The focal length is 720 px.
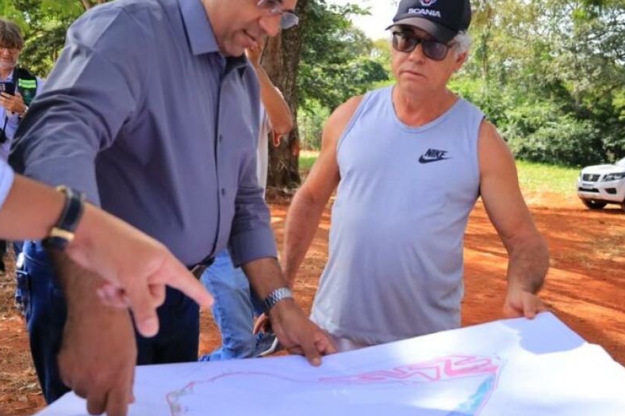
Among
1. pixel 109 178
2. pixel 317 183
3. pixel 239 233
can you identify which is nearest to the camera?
pixel 109 178

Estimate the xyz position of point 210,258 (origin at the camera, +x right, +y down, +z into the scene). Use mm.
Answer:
(-296, 147, 2075)

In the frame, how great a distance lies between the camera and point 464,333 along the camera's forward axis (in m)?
1.91

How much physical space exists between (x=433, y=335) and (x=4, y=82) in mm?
4556

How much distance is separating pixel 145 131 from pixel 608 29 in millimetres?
36217

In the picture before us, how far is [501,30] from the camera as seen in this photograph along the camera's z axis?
36.0 m

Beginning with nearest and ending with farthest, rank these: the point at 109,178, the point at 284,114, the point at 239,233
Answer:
the point at 109,178
the point at 239,233
the point at 284,114

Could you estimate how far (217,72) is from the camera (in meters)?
2.02

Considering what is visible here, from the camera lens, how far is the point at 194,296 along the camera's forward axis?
935mm

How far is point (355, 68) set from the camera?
26651 mm

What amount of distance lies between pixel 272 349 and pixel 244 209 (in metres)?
0.43

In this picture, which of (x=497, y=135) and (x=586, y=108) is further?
(x=586, y=108)

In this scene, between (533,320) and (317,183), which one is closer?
(533,320)

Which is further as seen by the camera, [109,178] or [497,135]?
[497,135]

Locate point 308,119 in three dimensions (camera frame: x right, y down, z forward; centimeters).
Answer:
(-22, -435, 3499)

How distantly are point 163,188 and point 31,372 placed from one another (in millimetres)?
3408

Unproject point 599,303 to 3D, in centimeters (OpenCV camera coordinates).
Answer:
(303, 101, 778)

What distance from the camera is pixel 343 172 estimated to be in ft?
8.50

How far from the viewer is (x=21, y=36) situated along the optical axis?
566 centimetres

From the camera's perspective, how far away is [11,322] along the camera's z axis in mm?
5747

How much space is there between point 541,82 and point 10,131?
3225 centimetres

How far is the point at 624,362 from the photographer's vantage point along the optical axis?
5.79 metres

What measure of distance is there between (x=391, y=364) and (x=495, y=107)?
33.2 meters
